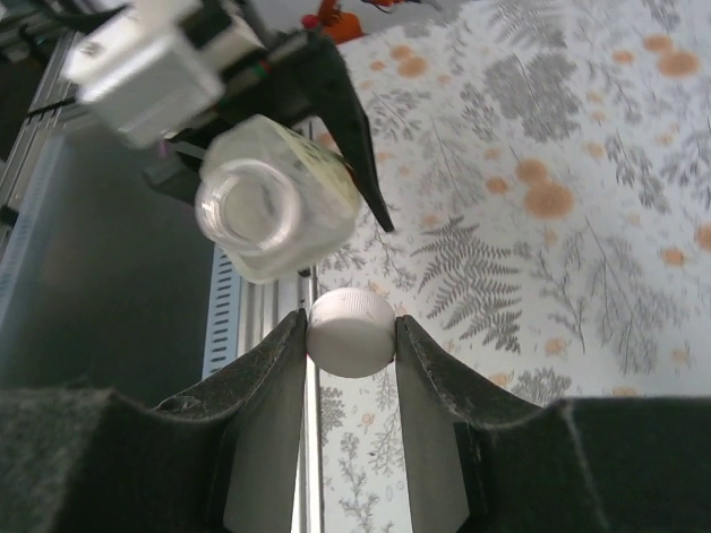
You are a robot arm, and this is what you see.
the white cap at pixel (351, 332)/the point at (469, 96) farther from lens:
point at (469, 96)
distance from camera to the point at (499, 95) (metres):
0.537
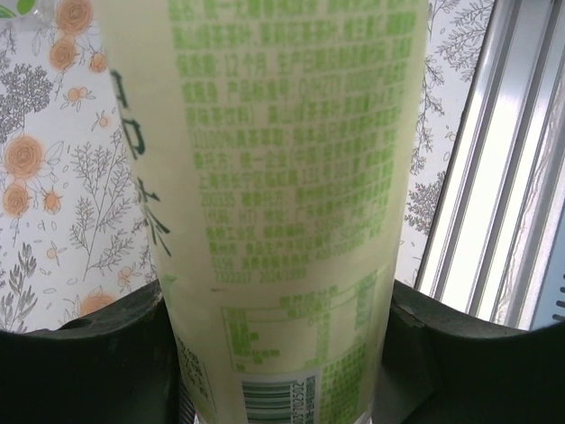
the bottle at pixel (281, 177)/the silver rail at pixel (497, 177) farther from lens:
silver rail
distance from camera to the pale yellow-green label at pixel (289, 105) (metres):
0.048
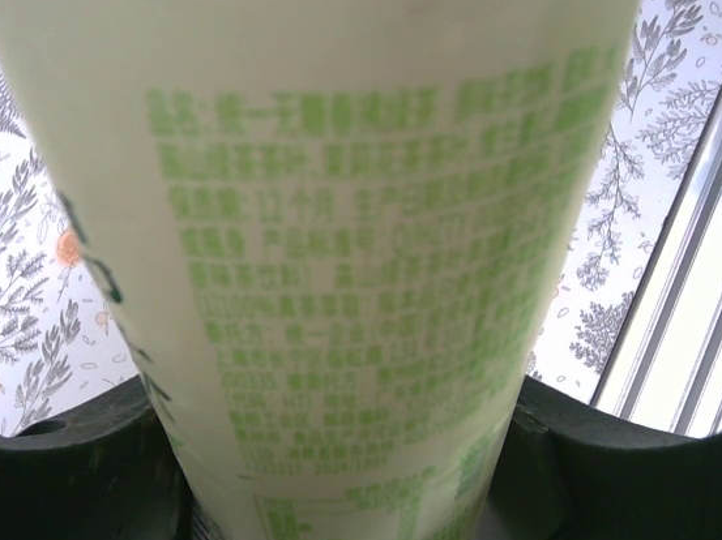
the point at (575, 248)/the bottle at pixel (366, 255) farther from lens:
point at (575, 248)
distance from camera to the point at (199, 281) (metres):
0.051
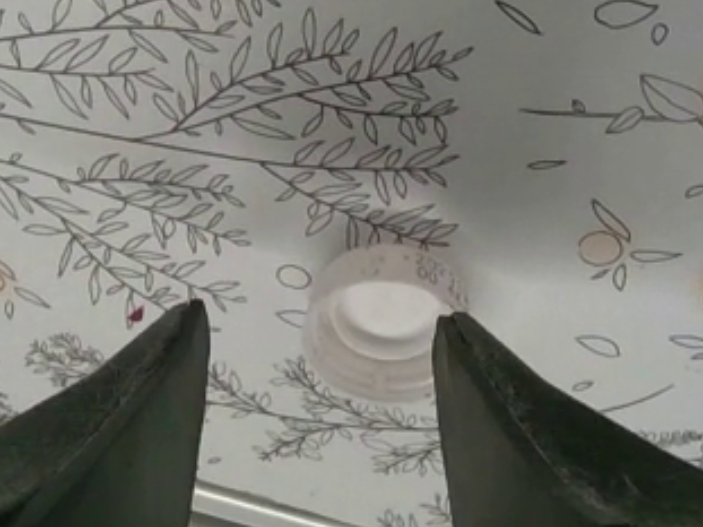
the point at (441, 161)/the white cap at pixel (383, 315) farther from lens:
white cap at pixel (383, 315)
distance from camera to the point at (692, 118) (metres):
0.139
